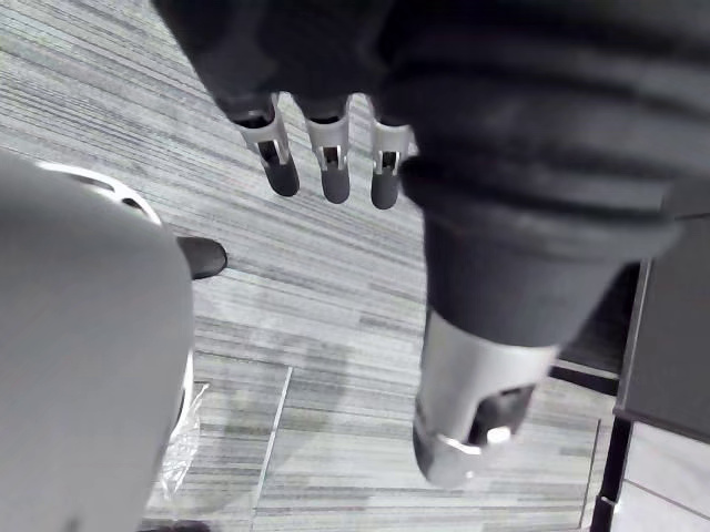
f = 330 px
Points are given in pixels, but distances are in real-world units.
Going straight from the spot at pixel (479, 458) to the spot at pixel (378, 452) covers 628 millimeters.
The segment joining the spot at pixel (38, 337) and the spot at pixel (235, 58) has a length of 69 millimeters.
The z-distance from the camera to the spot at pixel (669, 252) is 563 millimeters.
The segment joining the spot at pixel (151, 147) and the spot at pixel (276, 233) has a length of 199 millimeters.
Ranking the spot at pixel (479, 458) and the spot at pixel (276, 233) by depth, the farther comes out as the spot at pixel (276, 233).
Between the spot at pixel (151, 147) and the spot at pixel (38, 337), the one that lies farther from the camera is the spot at pixel (151, 147).
